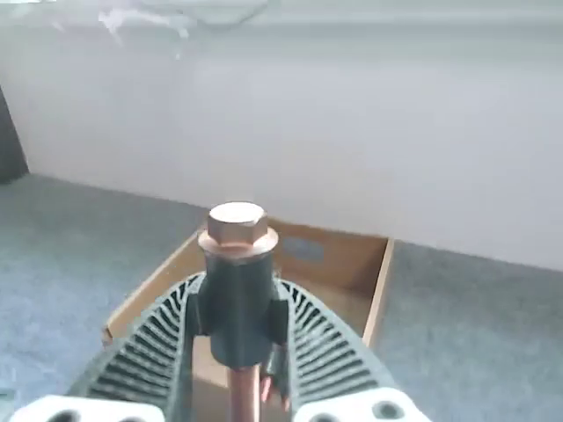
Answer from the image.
nearer of point (32, 314) and the bolt at (237, 227) = The bolt at (237, 227).
the dark sleeve at (236, 313) depth from viewpoint = 110mm.
distance from camera to point (376, 55) = 401mm.
estimated depth of point (523, 355) = 329mm.
proximity winner point (82, 90) vs point (293, 61) = Point (293, 61).
real distance the bolt at (237, 227) to point (523, 355) = 325mm.
